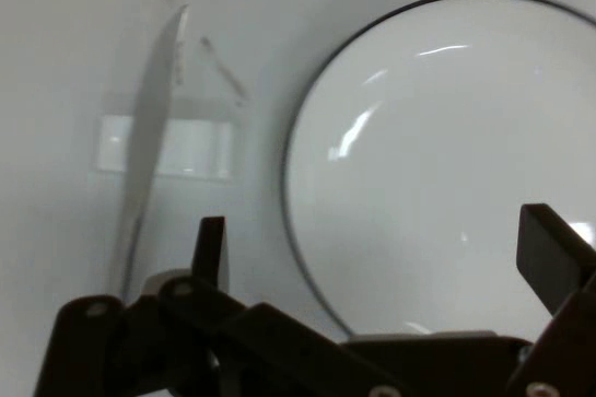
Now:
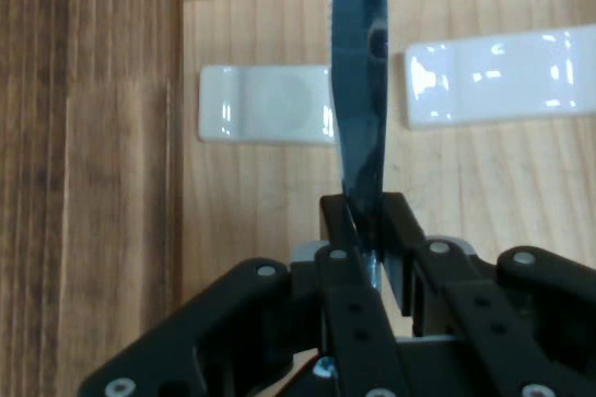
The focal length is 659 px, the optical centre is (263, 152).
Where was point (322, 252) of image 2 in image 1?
on the gripper
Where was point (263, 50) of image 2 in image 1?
out of view
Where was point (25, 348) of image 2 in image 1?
out of view
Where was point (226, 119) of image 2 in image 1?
out of view
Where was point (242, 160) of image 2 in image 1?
out of view
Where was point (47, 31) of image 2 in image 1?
out of view
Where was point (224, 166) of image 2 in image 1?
out of view
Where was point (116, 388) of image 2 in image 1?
on the gripper
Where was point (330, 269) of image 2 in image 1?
on the gripper
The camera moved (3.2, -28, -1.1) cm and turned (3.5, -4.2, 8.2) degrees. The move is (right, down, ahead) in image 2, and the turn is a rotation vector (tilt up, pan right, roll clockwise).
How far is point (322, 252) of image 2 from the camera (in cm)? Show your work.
In image 1: it moves with the camera, so can't triangulate
Estimated depth ~ 15.1 cm
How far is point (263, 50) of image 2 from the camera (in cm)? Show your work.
In image 1: out of view, so can't triangulate
Estimated depth ~ 39.1 cm
